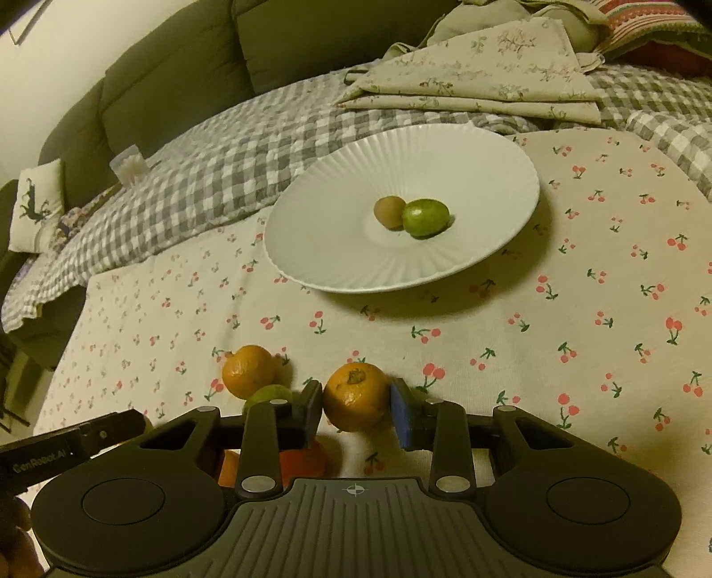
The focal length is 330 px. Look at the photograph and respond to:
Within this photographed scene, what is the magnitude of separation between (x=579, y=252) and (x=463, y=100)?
0.207 meters

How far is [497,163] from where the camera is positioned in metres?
0.226

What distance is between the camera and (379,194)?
0.285 meters

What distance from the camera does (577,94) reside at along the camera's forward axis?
9.09 inches

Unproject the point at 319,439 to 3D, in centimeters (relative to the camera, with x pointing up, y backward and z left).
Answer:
(-7.3, -17.5, 2.1)

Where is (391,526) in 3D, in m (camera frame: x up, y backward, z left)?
(-0.036, -0.047, -0.006)

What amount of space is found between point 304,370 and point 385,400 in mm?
87

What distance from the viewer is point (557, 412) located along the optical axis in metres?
0.137

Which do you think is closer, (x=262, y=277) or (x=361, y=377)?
(x=361, y=377)

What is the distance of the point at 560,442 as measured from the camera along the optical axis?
0.218 ft

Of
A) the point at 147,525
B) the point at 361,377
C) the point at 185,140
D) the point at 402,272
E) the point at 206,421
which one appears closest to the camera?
the point at 147,525

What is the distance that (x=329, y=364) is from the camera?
0.205 metres

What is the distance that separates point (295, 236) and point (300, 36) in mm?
685

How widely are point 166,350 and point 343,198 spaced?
216mm

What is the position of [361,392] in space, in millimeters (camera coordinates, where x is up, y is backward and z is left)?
(-34, -131, -1)

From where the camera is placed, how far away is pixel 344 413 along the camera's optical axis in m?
0.131

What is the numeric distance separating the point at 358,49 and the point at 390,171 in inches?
21.42

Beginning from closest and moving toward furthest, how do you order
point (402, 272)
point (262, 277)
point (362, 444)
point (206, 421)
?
point (206, 421)
point (362, 444)
point (402, 272)
point (262, 277)

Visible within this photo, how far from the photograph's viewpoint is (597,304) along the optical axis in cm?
16.0

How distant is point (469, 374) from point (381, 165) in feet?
0.703

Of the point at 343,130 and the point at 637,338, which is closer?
the point at 637,338

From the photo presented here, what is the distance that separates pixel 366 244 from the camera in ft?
0.834

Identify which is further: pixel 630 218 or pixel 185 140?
pixel 185 140
